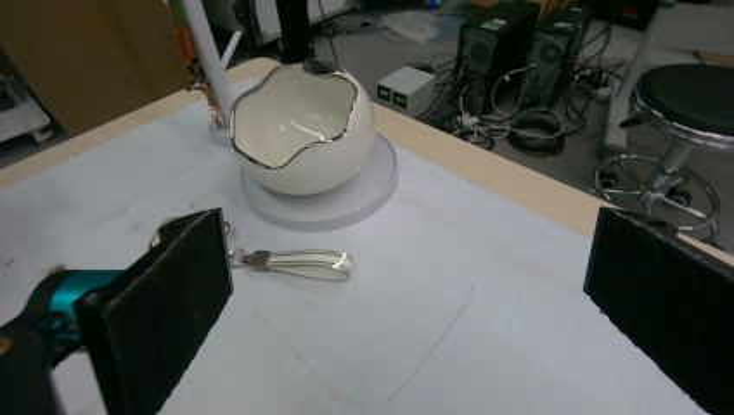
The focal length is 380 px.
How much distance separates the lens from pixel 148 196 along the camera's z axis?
1.316 ft

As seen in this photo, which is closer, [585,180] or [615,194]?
[615,194]

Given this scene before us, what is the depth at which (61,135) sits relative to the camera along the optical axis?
1.637 m

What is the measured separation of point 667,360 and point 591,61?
7.520 ft

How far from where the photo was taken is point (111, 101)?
1.653 meters

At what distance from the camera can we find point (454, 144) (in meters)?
0.476

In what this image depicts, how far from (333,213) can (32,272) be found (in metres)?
0.276

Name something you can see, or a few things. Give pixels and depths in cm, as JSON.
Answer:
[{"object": "strap", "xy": [303, 261], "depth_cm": 31.4}]

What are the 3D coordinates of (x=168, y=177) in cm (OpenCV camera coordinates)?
(-22.3, -3.3, 42.3)

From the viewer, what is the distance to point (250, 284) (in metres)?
0.318

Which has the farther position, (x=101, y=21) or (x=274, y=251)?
(x=101, y=21)

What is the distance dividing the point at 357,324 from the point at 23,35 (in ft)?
5.794

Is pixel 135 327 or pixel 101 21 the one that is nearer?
pixel 135 327

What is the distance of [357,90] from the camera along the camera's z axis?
329 millimetres

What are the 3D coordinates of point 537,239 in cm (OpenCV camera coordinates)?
(15.4, 3.0, 34.0)

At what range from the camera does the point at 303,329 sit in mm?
288

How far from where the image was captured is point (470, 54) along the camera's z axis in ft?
4.927

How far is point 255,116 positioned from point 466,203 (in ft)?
0.752
